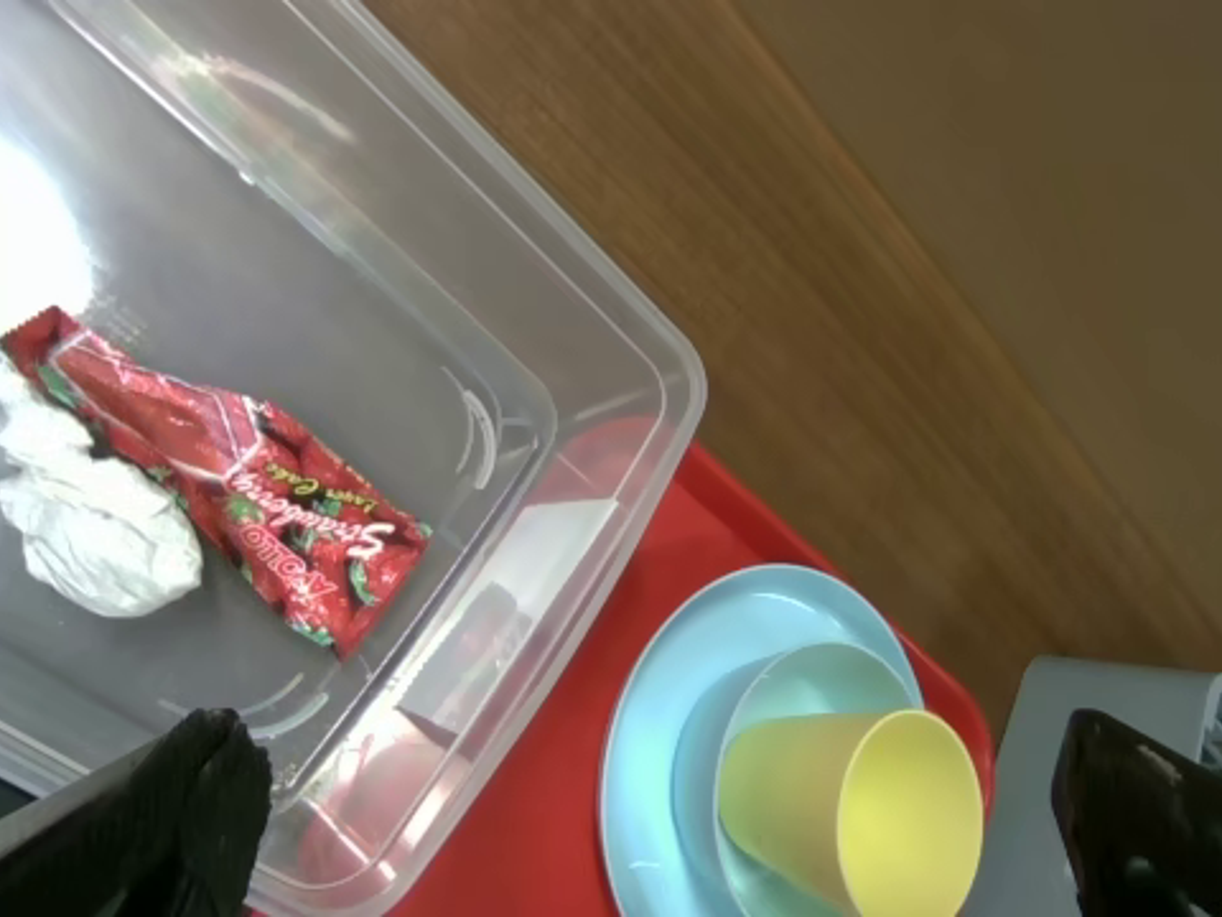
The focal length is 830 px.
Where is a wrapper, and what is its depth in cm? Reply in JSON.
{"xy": [227, 485], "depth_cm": 26.1}
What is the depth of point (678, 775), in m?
0.34
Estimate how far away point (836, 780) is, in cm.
27.8
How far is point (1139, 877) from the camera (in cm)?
8.0
